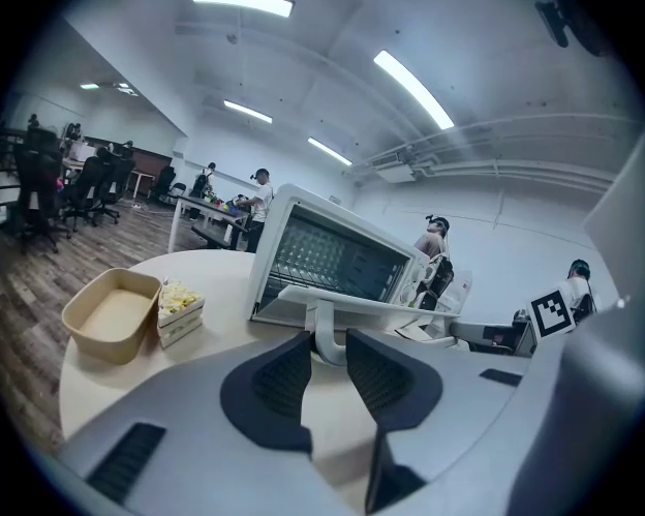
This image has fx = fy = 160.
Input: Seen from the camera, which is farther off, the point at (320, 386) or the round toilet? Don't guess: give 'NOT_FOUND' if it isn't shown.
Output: NOT_FOUND
